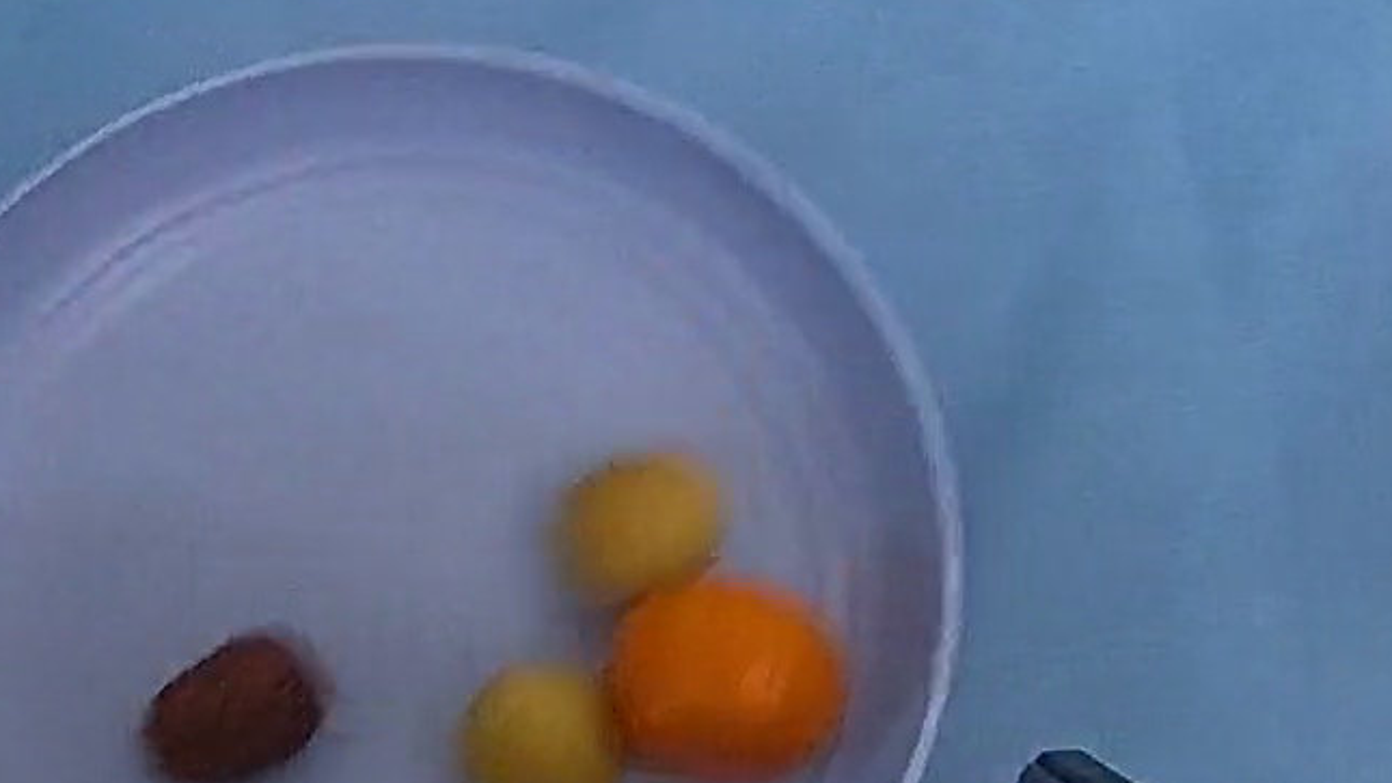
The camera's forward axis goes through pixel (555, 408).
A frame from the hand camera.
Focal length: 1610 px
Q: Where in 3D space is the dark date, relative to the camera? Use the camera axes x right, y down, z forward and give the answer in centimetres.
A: -4.3, 5.6, 26.0
